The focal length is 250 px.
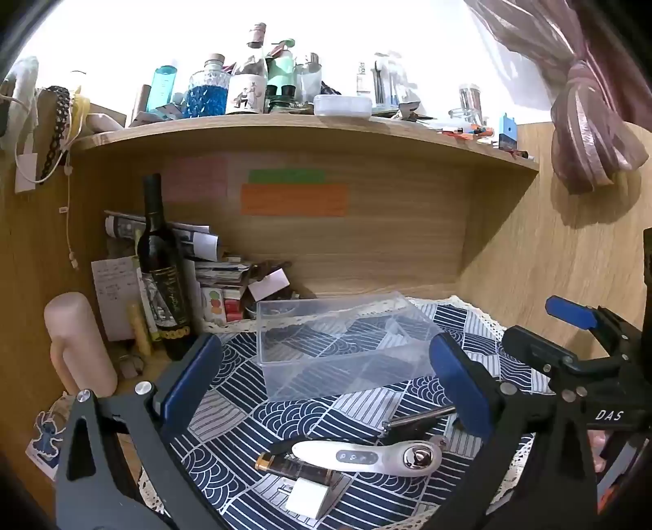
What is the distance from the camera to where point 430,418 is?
0.803 ft

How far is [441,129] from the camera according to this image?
27.4 centimetres

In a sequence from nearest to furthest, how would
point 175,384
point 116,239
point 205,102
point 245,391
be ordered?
point 175,384, point 205,102, point 245,391, point 116,239

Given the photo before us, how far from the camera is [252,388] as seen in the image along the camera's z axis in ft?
0.97

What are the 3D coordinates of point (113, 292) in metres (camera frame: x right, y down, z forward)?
(-0.350, 0.048, 0.301)

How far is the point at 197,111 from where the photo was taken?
24.3 cm

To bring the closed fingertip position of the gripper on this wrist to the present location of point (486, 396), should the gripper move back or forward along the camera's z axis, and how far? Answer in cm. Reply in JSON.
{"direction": "back", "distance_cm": 7.0}

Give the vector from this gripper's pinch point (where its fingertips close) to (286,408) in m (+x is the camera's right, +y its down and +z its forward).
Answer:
(-0.048, 0.145, 0.141)

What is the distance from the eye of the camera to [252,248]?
1.609 ft

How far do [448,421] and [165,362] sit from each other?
428 mm

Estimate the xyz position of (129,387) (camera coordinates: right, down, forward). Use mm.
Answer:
(-291, 184, 252)

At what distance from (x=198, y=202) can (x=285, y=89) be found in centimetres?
27.5

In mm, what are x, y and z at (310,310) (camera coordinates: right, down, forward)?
(-27, 82, 435)

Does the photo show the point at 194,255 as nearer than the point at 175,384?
No

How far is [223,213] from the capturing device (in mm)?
457

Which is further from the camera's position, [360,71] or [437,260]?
[437,260]

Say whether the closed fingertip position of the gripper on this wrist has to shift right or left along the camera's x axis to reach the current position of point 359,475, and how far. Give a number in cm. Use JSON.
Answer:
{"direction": "right", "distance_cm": 3.4}

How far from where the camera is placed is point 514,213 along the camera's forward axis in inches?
15.18

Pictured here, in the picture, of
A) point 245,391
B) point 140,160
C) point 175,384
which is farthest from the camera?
point 140,160

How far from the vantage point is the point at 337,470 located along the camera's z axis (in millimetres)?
187

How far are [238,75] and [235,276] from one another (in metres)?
0.30

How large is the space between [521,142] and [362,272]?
0.45 metres

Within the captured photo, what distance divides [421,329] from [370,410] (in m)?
0.16

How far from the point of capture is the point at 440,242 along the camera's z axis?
0.55m

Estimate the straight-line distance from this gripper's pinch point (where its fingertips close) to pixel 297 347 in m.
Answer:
0.29

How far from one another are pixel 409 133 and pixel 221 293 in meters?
0.37

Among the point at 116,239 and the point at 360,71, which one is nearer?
the point at 116,239
